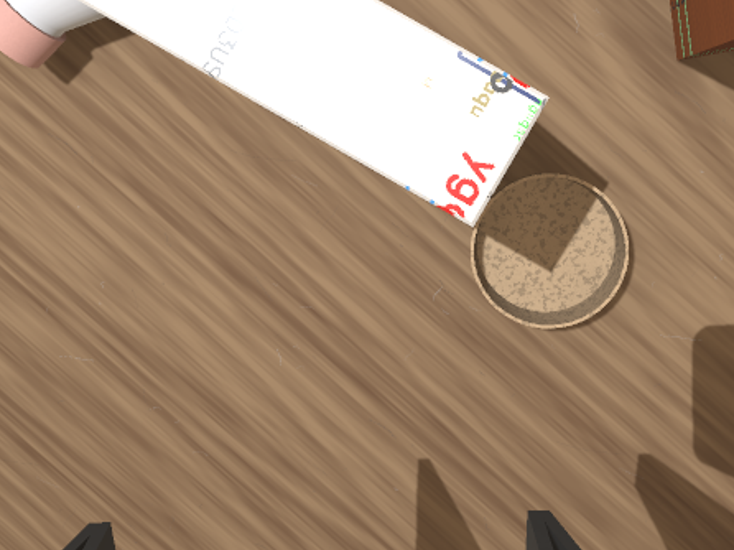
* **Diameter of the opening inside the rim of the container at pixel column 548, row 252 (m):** 0.049 m
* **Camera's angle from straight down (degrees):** 12 degrees
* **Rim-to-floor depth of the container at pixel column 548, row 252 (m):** 0.018 m
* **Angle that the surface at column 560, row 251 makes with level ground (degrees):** 0 degrees
